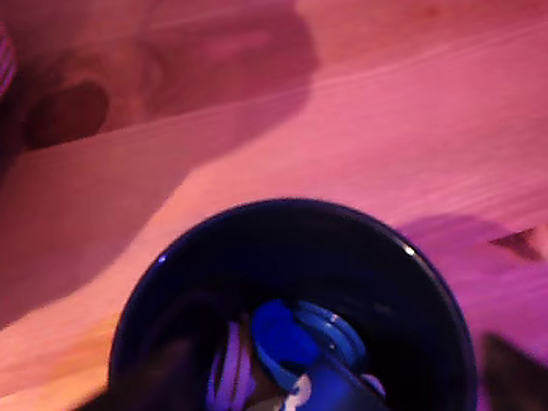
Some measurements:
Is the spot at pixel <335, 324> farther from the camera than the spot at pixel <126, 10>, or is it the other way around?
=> the spot at pixel <126, 10>
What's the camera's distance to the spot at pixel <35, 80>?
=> The depth is 303 mm.
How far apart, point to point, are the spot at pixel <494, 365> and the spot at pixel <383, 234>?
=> Just about 60 mm.
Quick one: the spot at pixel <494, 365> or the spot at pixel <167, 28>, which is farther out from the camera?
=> The spot at pixel <167, 28> is further.
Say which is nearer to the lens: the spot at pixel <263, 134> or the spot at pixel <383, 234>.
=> The nearer one is the spot at pixel <383, 234>.
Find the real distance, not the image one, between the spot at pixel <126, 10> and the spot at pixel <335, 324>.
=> Somewhere around 185 mm.
